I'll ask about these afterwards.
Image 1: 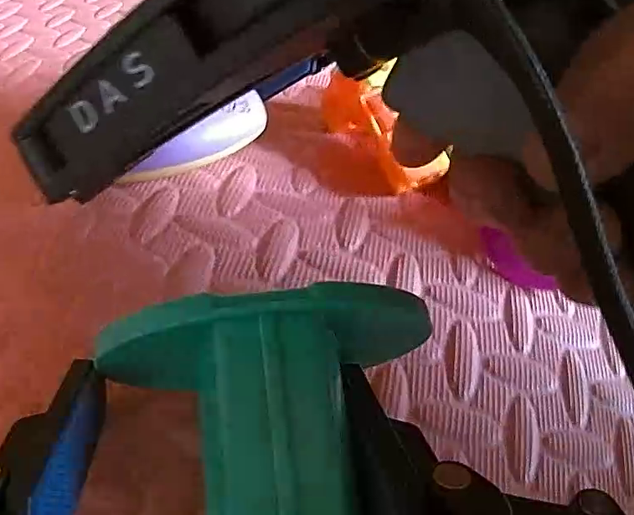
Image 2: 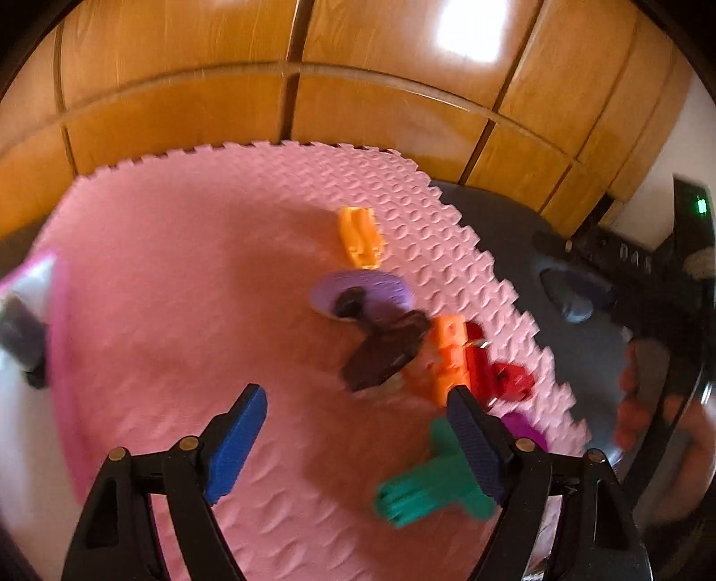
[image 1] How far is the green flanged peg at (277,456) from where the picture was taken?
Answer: 8.5 cm.
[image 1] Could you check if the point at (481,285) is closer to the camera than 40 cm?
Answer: Yes.
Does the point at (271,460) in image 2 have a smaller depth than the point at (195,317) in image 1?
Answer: No.
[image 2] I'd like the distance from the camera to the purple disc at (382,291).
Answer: 19.5 cm.
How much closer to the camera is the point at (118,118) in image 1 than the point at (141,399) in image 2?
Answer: 5.2 cm.
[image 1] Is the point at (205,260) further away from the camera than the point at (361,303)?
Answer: Yes.
